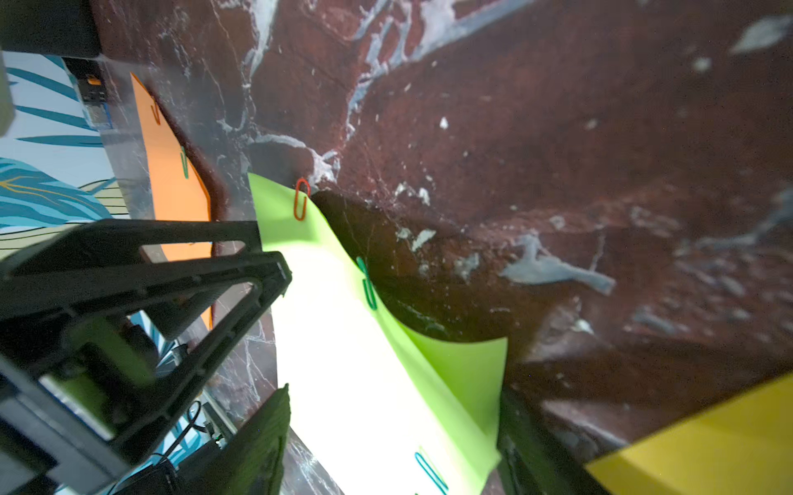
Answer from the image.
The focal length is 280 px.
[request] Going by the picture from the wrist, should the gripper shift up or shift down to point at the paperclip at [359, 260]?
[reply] It's up.
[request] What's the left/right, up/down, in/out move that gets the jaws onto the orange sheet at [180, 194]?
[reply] To get to the orange sheet at [180, 194]: 192 mm left, 12 mm up and 181 mm forward.
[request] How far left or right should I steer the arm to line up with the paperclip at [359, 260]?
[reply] Close to 14 mm left.
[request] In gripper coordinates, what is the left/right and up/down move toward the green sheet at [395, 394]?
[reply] The sideways and vertical offset from the gripper's axis to the green sheet at [395, 394] is 2 mm right and 26 mm down.
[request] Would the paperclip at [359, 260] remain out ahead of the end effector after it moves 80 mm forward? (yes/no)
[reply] no
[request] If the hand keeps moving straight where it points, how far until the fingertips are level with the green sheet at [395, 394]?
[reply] Something like 22 mm.
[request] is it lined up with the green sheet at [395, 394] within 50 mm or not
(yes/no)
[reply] yes
